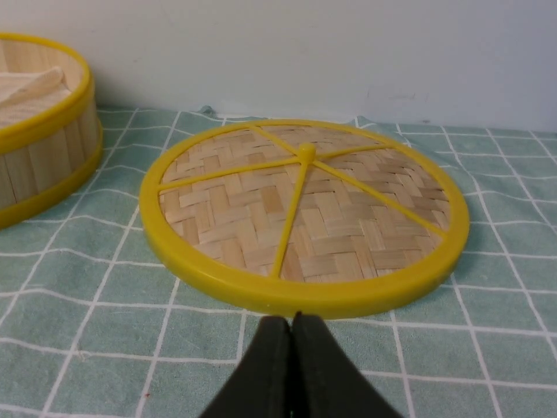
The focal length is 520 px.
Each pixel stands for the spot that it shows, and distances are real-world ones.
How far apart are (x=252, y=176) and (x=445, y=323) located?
0.579 ft

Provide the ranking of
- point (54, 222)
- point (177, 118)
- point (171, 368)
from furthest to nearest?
1. point (177, 118)
2. point (54, 222)
3. point (171, 368)

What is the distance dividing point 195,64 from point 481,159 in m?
0.293

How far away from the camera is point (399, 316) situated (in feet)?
1.043

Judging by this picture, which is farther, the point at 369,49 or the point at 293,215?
the point at 369,49

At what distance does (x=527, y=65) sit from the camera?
52.3 cm

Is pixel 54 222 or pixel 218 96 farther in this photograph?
pixel 218 96

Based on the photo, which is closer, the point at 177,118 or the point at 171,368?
the point at 171,368

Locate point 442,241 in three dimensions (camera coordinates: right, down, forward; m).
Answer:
(0.110, 0.022, 0.355)

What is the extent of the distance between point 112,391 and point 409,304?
0.179m

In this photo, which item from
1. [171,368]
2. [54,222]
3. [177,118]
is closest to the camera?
[171,368]

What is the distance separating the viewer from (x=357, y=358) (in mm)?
289

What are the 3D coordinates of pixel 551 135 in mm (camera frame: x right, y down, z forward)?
(280, -75, 552)

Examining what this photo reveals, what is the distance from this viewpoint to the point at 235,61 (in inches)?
20.80

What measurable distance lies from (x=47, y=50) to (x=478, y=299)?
0.428 m

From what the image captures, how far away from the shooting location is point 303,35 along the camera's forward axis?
51.0cm

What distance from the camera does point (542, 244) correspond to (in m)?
0.388

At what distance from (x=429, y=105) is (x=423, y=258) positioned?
261mm

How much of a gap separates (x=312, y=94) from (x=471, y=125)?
171mm

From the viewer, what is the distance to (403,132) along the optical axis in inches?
21.29

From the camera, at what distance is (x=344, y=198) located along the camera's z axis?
0.388 m

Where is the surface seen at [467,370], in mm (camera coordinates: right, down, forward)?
(34, 29, 95)

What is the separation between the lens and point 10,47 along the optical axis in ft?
1.636
